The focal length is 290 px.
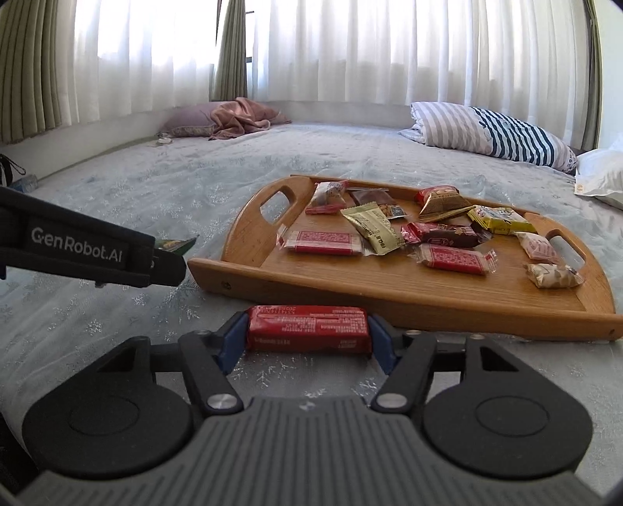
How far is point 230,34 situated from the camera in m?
1.308

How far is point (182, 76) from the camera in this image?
1.159m

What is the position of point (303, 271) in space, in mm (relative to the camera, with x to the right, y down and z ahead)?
(-4, 19, 223)

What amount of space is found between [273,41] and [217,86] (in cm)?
45.2

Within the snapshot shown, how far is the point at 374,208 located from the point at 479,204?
0.181 m

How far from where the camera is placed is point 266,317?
139mm

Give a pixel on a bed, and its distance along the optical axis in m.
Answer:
[187, 187], 0.404 m

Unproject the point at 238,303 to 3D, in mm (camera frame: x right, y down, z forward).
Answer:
(-48, 39, 195)

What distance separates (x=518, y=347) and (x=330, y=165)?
1.421 feet

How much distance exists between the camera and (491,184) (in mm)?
441

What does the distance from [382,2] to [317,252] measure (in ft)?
5.746

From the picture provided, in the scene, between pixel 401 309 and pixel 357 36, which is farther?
pixel 357 36

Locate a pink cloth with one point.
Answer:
(244, 117)

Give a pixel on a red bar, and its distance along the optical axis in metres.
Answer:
[308, 328], 0.135 metres

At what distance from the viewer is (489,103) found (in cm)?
129.6

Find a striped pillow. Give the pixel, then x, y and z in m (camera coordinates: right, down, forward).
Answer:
(486, 130), at (0.775, -0.509, 1.015)

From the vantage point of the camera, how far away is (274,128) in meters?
1.285

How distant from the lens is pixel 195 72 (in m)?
1.229

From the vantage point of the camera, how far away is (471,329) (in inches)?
6.32

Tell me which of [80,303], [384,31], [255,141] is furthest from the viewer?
[384,31]

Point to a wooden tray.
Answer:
(390, 289)

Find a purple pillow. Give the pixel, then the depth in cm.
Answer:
[187, 122], 114.2 cm

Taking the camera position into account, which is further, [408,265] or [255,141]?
[255,141]
